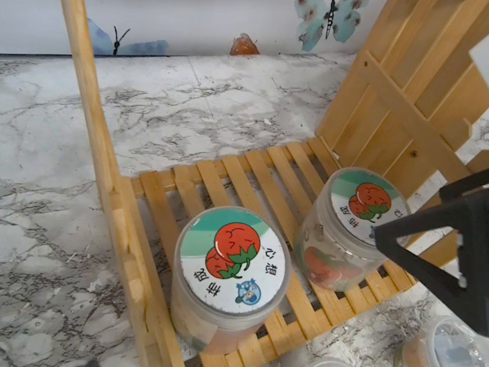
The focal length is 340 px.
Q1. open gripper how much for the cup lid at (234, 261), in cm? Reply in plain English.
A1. For the cup lid at (234, 261), the width is 7.6 centimetres.

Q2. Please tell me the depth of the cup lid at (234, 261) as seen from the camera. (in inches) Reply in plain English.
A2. From the lens, the cup lid at (234, 261) is about 9.2 inches away.

